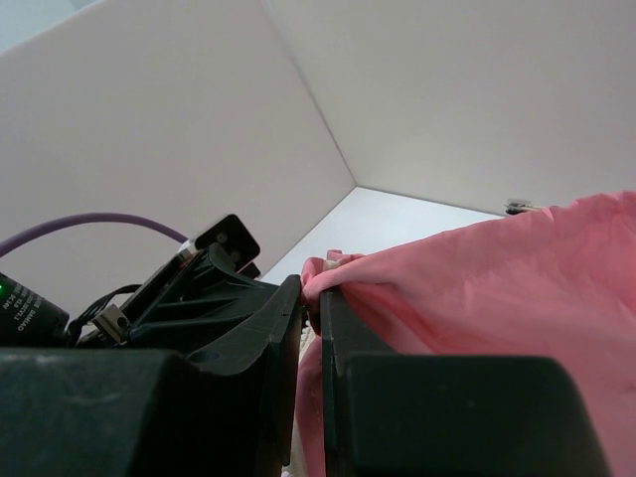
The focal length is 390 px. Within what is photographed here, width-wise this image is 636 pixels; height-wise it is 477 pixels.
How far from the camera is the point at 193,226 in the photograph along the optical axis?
723mm

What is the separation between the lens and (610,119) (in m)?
0.432

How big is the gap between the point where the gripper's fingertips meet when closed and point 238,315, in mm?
40

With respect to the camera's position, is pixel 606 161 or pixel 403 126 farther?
pixel 403 126

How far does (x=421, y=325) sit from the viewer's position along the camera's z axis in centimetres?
16.8

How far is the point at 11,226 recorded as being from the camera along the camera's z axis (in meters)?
0.556

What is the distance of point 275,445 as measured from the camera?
70 millimetres

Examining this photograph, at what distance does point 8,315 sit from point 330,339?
21.4 centimetres

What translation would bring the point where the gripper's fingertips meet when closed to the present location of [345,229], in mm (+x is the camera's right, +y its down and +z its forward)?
(45, -33, 685)

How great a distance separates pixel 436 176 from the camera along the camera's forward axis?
28.12 inches

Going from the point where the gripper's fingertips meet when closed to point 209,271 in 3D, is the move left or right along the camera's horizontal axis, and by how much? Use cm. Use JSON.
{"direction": "left", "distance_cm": 6.2}

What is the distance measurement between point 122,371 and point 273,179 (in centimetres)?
78.9

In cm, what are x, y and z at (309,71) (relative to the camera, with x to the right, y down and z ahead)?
(-3.4, -32.2, 76.1)

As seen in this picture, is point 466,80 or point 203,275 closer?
point 203,275

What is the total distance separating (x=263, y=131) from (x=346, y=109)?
168 millimetres

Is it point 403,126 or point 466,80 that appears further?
point 403,126

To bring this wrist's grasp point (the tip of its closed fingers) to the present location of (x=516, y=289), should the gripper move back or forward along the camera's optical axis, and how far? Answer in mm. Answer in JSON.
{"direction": "forward", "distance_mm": 32}

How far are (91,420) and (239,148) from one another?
75.4 centimetres

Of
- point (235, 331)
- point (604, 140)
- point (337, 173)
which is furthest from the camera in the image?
point (337, 173)

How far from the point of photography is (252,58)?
2.380 feet

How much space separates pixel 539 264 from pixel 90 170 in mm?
641

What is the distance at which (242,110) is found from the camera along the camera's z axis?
735mm

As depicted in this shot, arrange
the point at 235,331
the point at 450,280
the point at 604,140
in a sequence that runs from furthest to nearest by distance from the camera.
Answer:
the point at 604,140 > the point at 450,280 > the point at 235,331

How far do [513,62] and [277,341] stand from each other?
50.2 centimetres

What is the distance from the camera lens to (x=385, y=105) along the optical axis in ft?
2.227

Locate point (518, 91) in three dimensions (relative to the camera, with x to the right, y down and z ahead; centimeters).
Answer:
(24.1, -18.1, 48.6)

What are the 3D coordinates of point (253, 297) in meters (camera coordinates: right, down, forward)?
(-0.032, 0.028, 0.174)
